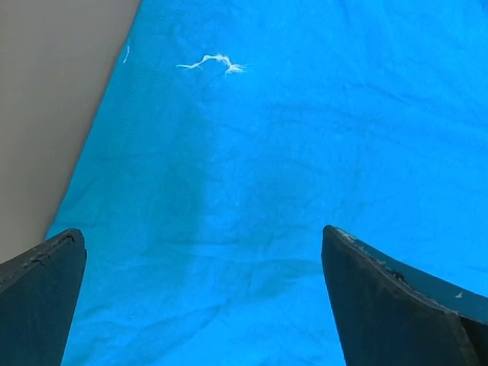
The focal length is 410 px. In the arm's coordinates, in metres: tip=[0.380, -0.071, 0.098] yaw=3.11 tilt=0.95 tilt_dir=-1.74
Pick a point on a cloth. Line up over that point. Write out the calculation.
Cloth: pixel (366, 114)
Spot straight below the gripper: (179, 230)
Offset right in the image ≈ 0.108 m
Offset up in the image ≈ 0.066 m
Image right, in the arm's axes = (cos(yaw), sin(yaw)) = (cos(3.11), sin(3.11)) = (-1.000, 0.032)
Image up, in the arm's axes = (-sin(yaw), cos(yaw)) = (-0.032, -1.000)
Move = offset right × image right + offset up × image up = 0.108 × (-1.000, 0.032) + 0.066 × (-0.032, -1.000) = (-0.110, -0.063) m
Goal = tip + move = (0.380, -0.071) + (-0.110, -0.063) = (0.270, -0.134) m
Distance to move = √((-0.110)² + (-0.063)²) = 0.127 m
Already lined up (within 0.02 m)? 0.127 ≥ 0.02, so no
